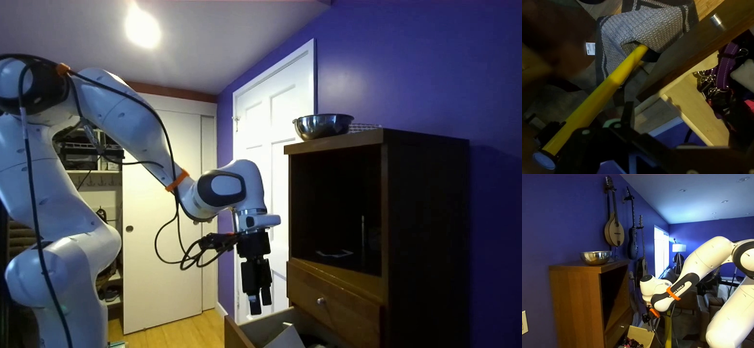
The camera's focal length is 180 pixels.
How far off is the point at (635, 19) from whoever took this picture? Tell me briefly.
107.8 centimetres, roughly.

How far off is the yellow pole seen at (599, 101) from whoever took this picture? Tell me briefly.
61.5 centimetres, roughly.

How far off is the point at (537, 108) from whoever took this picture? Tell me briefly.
210.2 centimetres, roughly.

